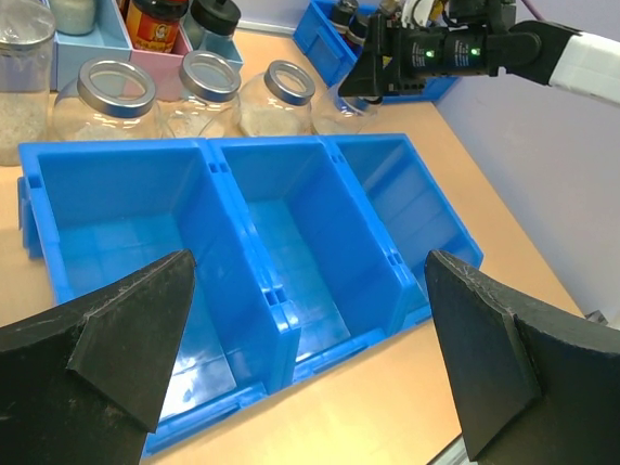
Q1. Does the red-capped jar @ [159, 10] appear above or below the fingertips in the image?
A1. above

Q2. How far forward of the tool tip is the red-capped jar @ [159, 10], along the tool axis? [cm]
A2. 39.6cm

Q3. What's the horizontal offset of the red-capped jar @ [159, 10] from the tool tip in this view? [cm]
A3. 18.1cm left

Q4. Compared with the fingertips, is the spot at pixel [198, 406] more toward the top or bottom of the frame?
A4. bottom

